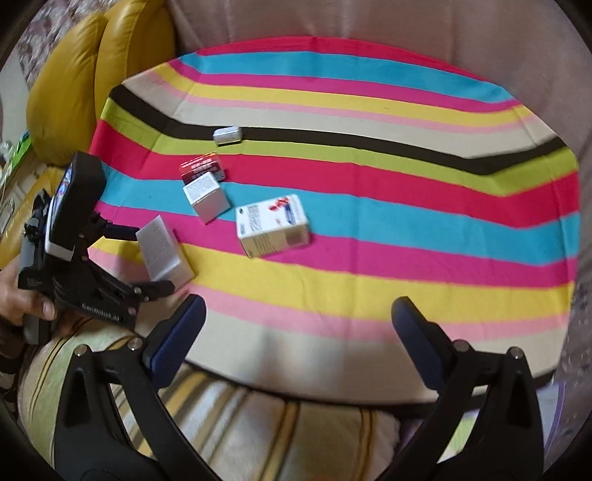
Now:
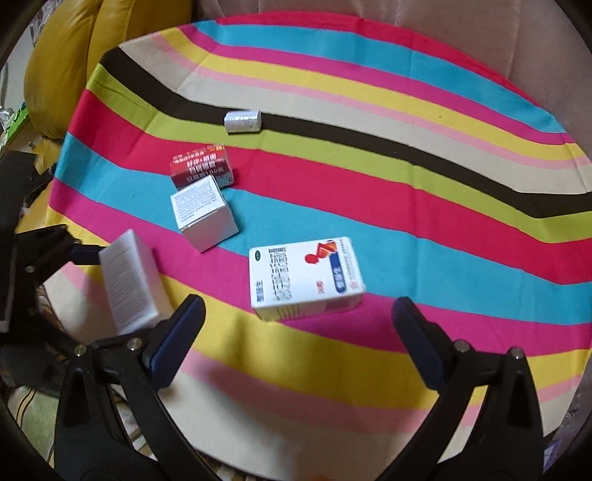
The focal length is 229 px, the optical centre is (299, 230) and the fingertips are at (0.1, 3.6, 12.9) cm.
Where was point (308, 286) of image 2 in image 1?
[271, 222]
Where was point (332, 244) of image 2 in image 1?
[286, 199]
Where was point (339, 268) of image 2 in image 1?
[291, 211]
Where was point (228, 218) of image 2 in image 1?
[223, 198]
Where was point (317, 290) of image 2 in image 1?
[277, 224]
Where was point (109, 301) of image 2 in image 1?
[144, 260]
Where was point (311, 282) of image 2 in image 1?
[273, 220]
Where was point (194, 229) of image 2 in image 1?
[201, 204]
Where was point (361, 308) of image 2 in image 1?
[314, 244]
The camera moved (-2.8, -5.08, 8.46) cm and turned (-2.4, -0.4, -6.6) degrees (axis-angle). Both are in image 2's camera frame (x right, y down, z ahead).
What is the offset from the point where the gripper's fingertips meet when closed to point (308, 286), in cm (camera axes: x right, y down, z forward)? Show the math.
In image 1: (271, 222)
Lens distortion: small
With the camera's turn undone = (271, 222) rotated by (2.4, 0.4, 6.6) degrees = (274, 209)
Shift in y = 209 - 286 = -77 px
Pixels from centre = 209 - 230 = -21 px
Depth = (focal length * move down - pixels from centre * move ahead) / shift = (229 * (-5.08) - (-21) * 8.46) / (-77) = (-1163.32 - (-177.66)) / (-77) = -985.66 / (-77) = 12.8 cm
Right of the camera = (x - centre x) * depth / focal length = (308 - 299) * 12.8 / 229 = 0.5 cm
Down from the camera = (y - centre y) * depth / focal length = (286 - 230) * 12.8 / 229 = 3.1 cm
Offset = (right, down, depth) - fingertips = (0.5, 3.1, 12.8) - (0.1, 3.6, 12.9) = (0.4, -0.5, -0.1) cm
Is that point where the fingertips would close? yes
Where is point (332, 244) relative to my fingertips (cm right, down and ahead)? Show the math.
In image 1: (286, 199)
Lens distortion: small
With the camera's turn undone = (286, 199) rotated by (2.4, 0.4, 6.6) degrees = (292, 188)
Shift in y = 188 - 244 = -56 px
Pixels from centre = 188 - 230 = -42 px
Depth = (focal length * move down - pixels from centre * move ahead) / shift = (229 * (-5.08) - (-42) * 8.46) / (-56) = (-1163.32 - (-355.32)) / (-56) = -808 / (-56) = 14.4 cm
Right of the camera = (x - centre x) * depth / focal length = (332 - 299) * 14.4 / 229 = 2.1 cm
Down from the camera = (y - centre y) * depth / focal length = (244 - 230) * 14.4 / 229 = 0.9 cm
Offset = (right, down, depth) - fingertips = (2.1, 0.9, 14.4) - (0.1, 3.6, 12.9) = (2.0, -2.7, 1.5) cm
Is that point where the fingertips would close? no
